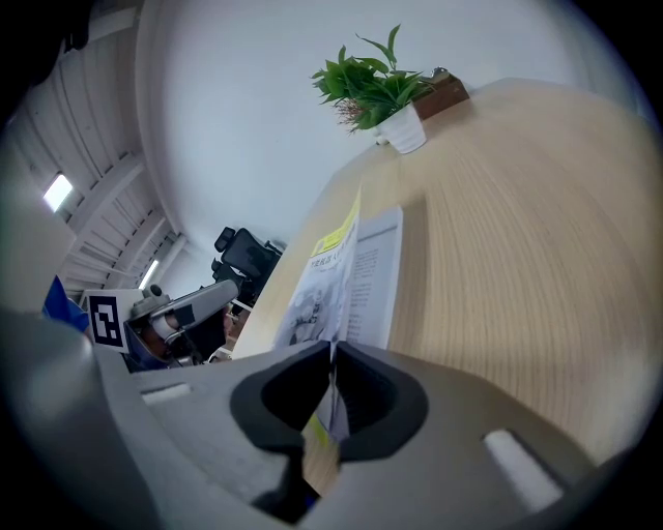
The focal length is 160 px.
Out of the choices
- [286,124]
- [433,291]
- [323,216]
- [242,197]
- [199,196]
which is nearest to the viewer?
[433,291]

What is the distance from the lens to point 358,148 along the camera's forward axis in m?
0.71

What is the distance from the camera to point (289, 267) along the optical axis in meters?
0.43

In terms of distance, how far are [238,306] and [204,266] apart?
2723 mm

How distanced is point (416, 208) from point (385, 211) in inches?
1.78

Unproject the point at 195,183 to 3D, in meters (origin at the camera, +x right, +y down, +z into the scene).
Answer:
(-1.564, -0.899, 1.320)

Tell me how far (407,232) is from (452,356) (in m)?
0.14

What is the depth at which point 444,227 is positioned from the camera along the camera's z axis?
143mm

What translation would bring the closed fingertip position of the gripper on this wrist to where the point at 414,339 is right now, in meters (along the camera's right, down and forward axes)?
(0.072, 0.008, 0.001)

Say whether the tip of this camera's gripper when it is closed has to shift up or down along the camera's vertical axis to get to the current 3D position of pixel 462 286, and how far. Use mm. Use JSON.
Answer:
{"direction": "up", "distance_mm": 34}

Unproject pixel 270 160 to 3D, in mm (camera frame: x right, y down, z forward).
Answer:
(-426, -704, 927)

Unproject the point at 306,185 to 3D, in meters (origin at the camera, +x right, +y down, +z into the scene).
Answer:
(-0.187, -0.545, 1.032)

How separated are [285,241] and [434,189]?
1754 millimetres

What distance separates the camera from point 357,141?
677 mm

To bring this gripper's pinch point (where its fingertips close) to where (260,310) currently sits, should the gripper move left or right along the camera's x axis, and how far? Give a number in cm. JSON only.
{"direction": "left", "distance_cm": 19.8}

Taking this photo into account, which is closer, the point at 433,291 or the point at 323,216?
the point at 433,291

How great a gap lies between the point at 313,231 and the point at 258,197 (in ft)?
3.73

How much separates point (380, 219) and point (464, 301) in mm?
153

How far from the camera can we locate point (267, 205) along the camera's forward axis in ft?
4.38

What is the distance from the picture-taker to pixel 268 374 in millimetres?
60

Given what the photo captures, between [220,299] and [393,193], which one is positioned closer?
[220,299]

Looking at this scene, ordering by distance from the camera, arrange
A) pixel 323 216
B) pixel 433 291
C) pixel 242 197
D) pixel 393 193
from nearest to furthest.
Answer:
pixel 433 291, pixel 393 193, pixel 323 216, pixel 242 197

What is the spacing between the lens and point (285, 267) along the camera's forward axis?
45.0 cm

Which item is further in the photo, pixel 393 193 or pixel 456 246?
pixel 393 193

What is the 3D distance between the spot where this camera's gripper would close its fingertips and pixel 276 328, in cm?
21.4

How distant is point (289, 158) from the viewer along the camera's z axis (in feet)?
2.90

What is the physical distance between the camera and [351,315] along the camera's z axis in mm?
155
